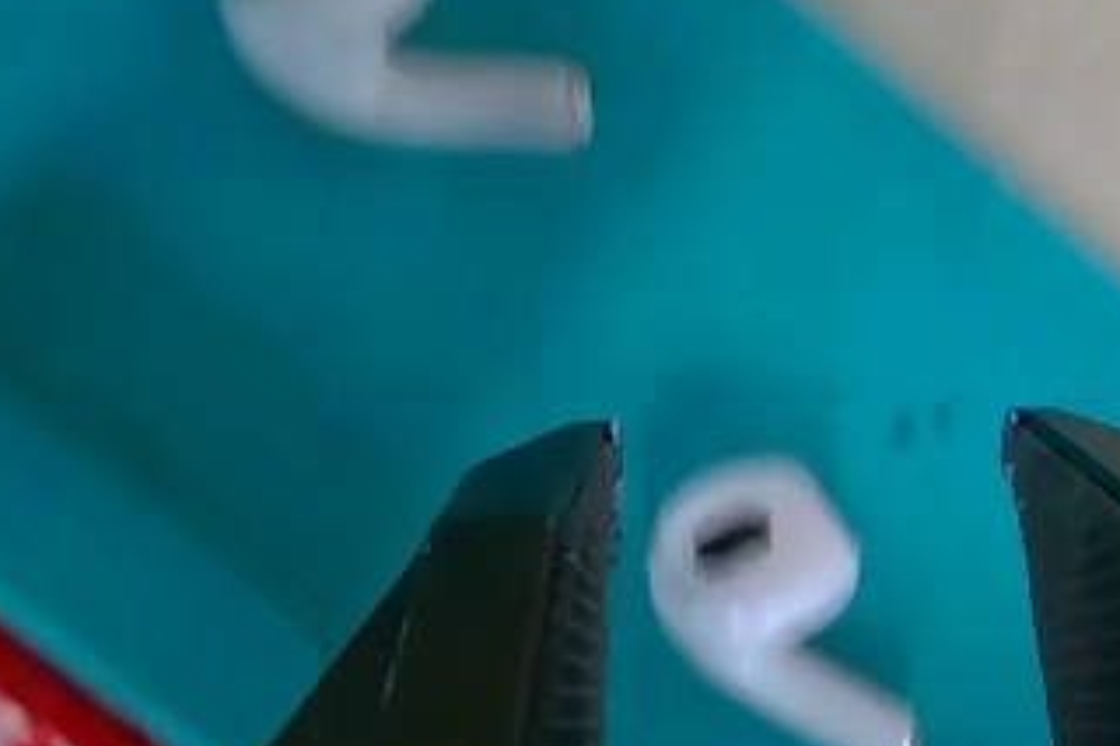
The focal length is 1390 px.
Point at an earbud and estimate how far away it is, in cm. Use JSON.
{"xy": [754, 558], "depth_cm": 15.2}
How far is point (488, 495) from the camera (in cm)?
8.4
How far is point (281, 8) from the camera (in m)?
0.142
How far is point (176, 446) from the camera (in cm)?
14.6
